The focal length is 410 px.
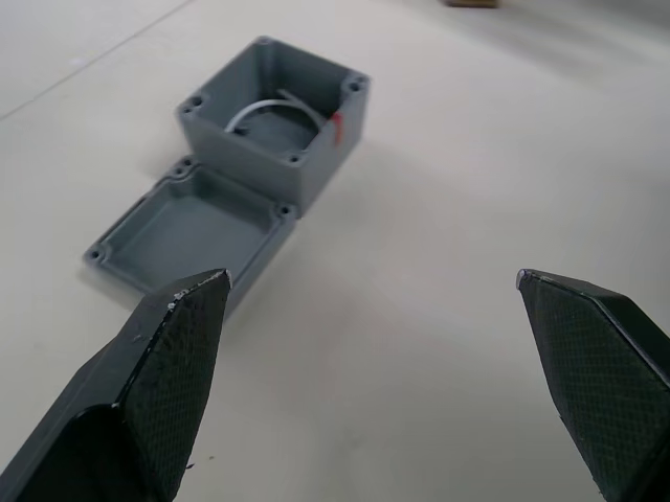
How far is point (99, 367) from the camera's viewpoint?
6.1 centimetres

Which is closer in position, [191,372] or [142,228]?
[191,372]

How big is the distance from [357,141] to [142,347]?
20.1 cm

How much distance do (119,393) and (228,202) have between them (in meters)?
0.179

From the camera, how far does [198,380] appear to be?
79 millimetres

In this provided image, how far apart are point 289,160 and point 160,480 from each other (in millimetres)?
149

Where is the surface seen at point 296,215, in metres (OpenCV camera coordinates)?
(-0.020, -0.018, 0.217)

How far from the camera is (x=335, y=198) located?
230 millimetres

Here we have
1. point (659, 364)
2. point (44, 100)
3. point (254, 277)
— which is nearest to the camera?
point (659, 364)

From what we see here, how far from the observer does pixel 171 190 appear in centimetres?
22.1

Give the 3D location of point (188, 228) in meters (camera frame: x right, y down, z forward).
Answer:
(-0.077, -0.012, 0.216)

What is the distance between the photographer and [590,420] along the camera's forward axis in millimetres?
73

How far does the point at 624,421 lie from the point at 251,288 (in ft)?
0.522

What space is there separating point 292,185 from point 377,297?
6.8 cm

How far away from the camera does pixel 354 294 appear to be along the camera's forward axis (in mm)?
199

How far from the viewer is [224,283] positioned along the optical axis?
0.332 ft

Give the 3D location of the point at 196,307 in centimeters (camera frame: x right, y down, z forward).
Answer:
(-2.7, 1.1, 8.0)

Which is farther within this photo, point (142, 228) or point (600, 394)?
point (142, 228)

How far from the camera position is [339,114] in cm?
20.7

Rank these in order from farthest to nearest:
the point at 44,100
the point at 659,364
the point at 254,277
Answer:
the point at 44,100, the point at 254,277, the point at 659,364

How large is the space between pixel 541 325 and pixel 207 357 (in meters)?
0.074

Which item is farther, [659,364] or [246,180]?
[246,180]

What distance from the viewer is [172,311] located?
7.0 cm
